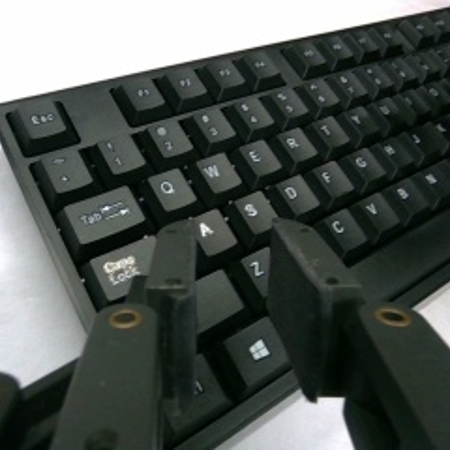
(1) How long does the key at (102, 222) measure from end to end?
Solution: 2.4 cm.
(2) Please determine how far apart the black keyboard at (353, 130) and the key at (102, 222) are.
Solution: 11.4 cm.
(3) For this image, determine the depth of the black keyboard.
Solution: 17.4 cm.
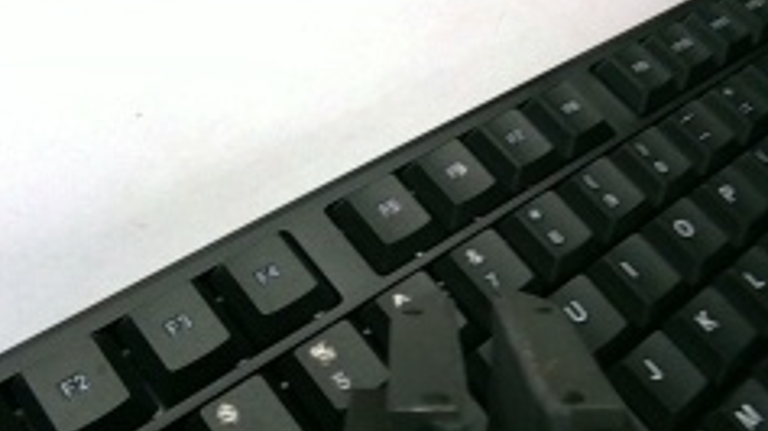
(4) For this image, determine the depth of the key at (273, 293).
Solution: 12.9 cm.
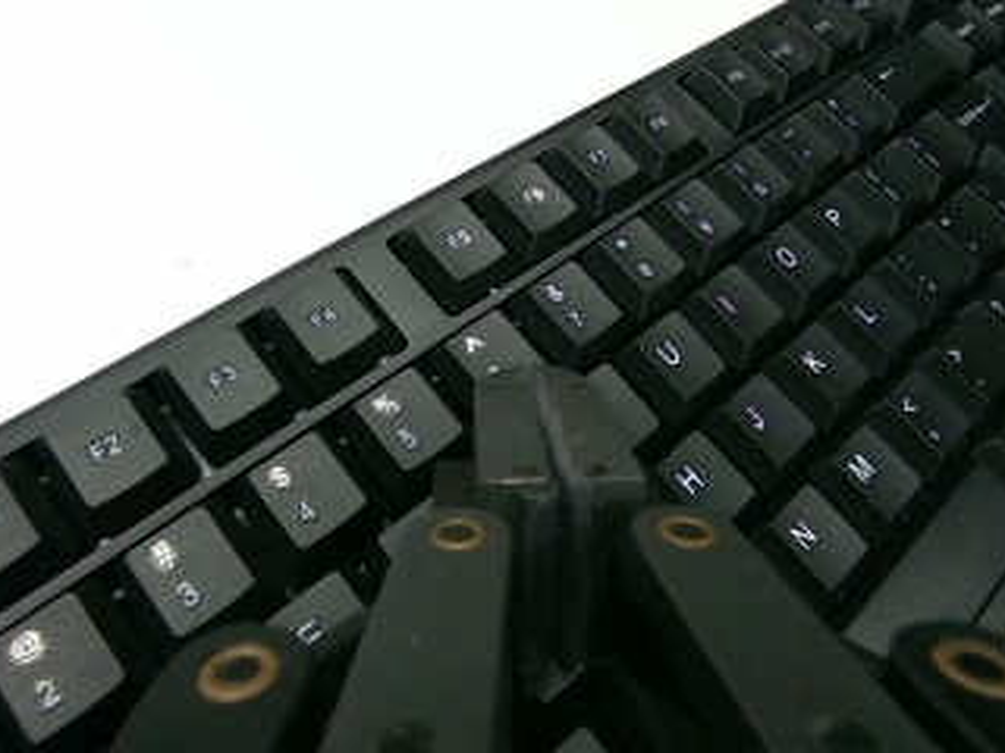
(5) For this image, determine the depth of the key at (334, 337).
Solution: 11.1 cm.
